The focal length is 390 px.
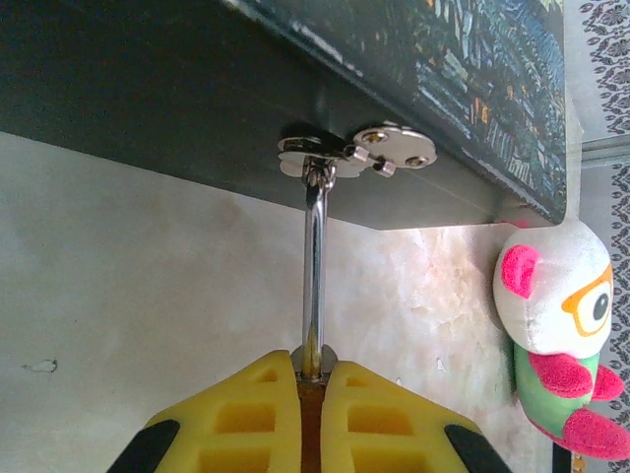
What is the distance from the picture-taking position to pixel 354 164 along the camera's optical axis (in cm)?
8.3

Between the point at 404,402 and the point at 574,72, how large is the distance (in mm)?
717

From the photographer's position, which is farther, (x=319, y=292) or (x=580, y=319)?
(x=580, y=319)

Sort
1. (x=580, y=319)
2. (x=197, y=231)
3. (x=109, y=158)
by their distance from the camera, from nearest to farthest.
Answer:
(x=109, y=158) < (x=197, y=231) < (x=580, y=319)

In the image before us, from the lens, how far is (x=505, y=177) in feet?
0.35

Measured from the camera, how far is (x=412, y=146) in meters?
0.08

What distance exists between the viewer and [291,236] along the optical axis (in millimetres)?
164

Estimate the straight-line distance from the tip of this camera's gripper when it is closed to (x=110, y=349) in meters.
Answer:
0.06

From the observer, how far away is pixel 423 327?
0.801 ft

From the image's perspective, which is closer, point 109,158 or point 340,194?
point 109,158

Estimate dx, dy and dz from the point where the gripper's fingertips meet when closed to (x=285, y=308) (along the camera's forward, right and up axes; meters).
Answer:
(0.066, -0.010, 0.006)

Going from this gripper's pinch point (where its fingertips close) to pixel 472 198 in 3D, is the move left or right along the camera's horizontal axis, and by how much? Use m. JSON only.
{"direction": "right", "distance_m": 0.051}

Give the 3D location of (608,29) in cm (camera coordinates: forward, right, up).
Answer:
(52.4, 41.0, 28.7)

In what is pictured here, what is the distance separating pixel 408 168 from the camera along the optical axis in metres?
0.10

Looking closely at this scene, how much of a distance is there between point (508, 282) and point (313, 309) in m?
0.24

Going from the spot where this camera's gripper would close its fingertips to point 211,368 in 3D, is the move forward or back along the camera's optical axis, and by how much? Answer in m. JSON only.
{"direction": "forward", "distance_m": 0.040}

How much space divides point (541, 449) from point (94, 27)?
547mm

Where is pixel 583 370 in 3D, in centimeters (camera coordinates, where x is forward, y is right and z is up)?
(28.4, 20.4, -9.7)

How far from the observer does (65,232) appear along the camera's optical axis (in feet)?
0.34

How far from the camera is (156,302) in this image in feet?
0.40

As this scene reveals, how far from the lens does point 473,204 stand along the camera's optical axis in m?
0.13

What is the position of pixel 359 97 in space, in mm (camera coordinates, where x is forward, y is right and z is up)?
(63, 8, 23)

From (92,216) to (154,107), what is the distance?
5.1cm

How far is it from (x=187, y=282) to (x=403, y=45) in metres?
0.10

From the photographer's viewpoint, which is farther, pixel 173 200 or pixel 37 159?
pixel 173 200

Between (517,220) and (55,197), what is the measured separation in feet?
0.50

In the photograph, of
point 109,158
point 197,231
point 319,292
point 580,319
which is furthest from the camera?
point 580,319
